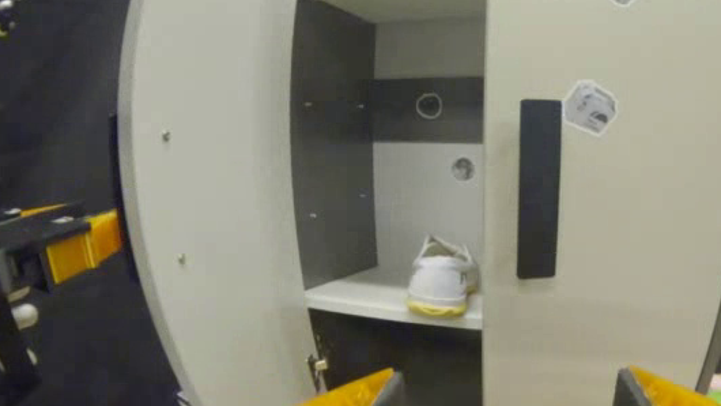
Is the spot at x=518, y=91 in excess of 600 millimeters from the lens? Write 1 for yes and 0 for no.
Answer:
0
Is the spot at x=577, y=74 in excess of 150 millimeters from the lens? Write 1 for yes and 0 for no.
Answer:
1
Is the spot at x=388, y=277 in excess of 320 millimeters from the lens? Write 1 for yes and 0 for no.
Answer:
1
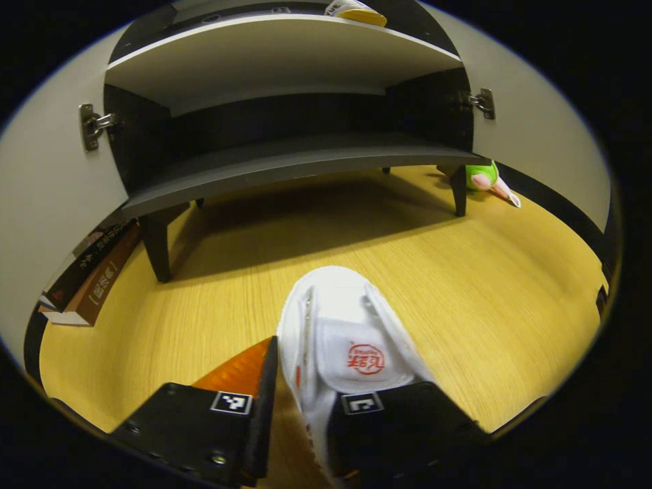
Is the spot at x=431, y=157 in excess of 150 millimeters from the lens? Write 1 for yes and 0 for no.
Answer:
1
Is the spot at x=265, y=274 in excess of 600 millimeters from the lens? Write 1 for yes and 0 for no.
Answer:
0
Is the spot at x=347, y=346 in excess of 60 millimeters from the lens? Write 1 for yes and 0 for no.
Answer:
1
